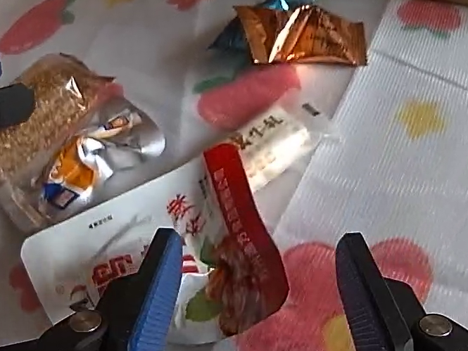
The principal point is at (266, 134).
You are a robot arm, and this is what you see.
Prompt: How many centimeters is the copper foil packet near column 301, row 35 from the camera along each axis? The axes are x right, y down, z forward; give signed x, y, z.
Response: (2.0, -4.3, 19.6)

